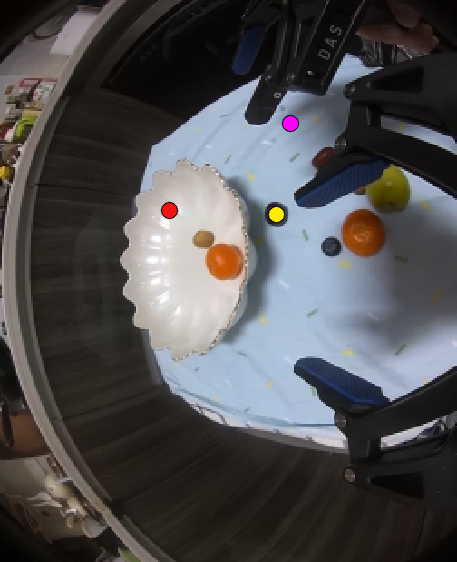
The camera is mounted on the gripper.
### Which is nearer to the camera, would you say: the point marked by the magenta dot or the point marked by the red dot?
Going with the point marked by the magenta dot.

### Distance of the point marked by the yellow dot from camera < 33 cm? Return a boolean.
True

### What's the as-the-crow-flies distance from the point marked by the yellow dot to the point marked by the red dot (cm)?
20.5 cm

